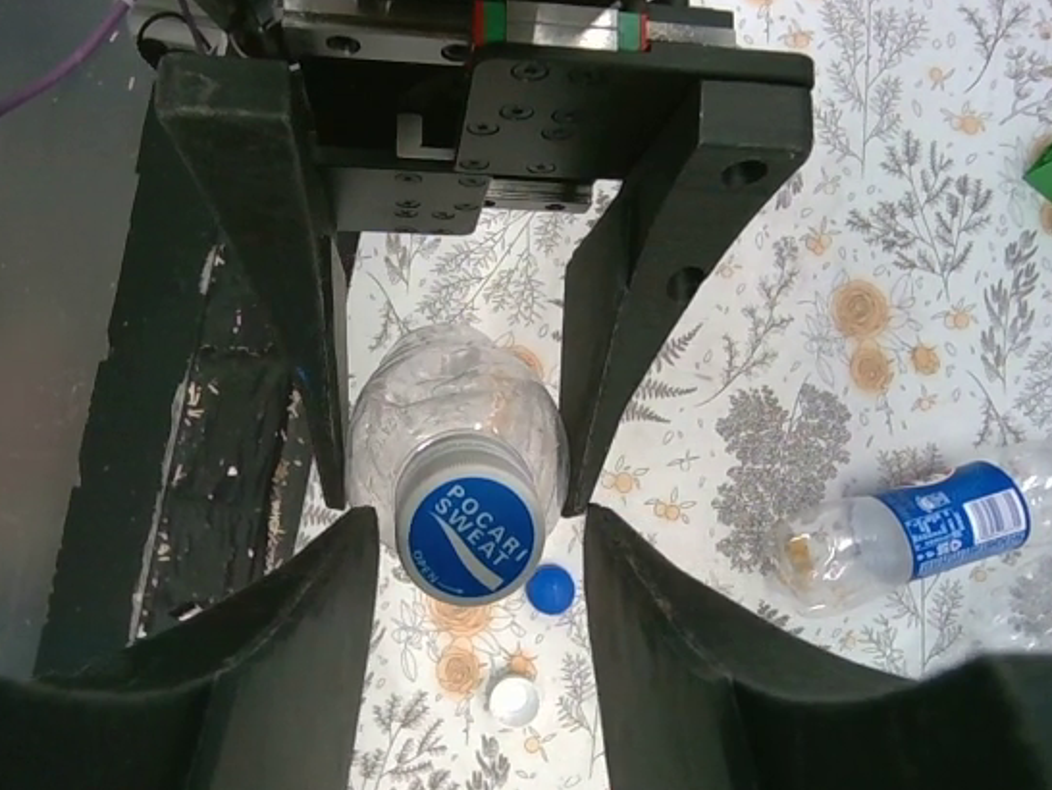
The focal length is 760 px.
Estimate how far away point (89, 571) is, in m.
0.464
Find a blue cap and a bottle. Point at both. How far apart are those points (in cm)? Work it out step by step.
Blue cap: pixel (550, 590), depth ≈ 46.6 cm
Bottle: pixel (844, 552), depth ≈ 45.0 cm
Difference across the image ≈ 17.7 cm
Depth difference = 46.6 - 45.0 = 1.6 cm
Total distance = √(difference across the image² + depth difference²) = √(17.7² + 1.6²) = 17.8 cm
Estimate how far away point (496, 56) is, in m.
0.125
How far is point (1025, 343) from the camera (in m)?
0.508
